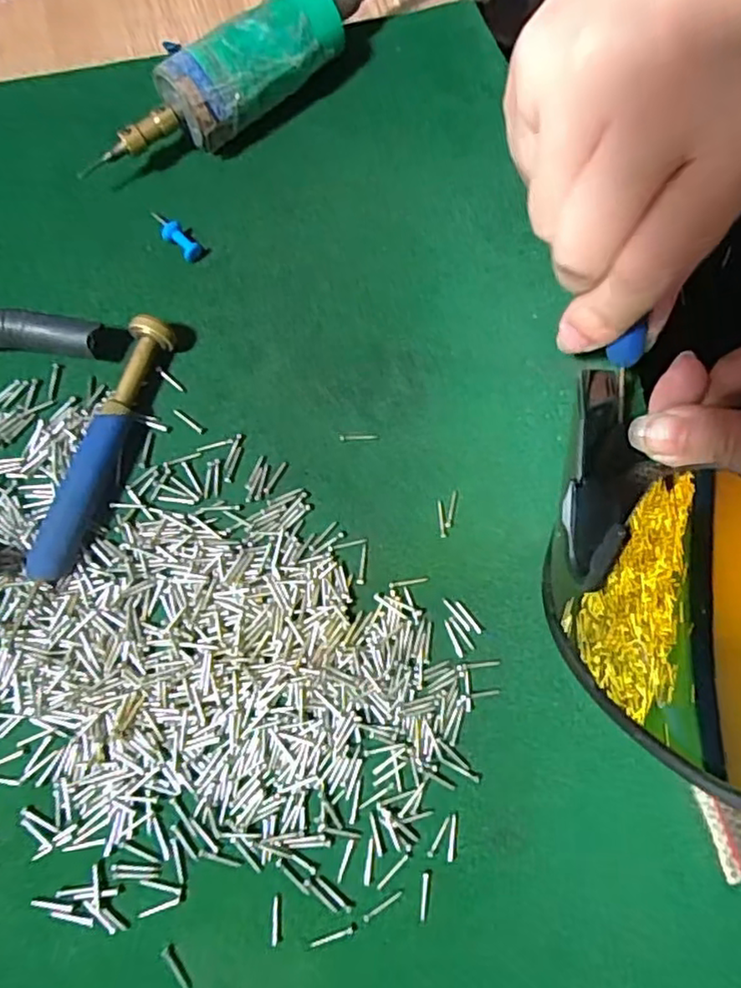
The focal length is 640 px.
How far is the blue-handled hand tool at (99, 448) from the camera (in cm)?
20.0
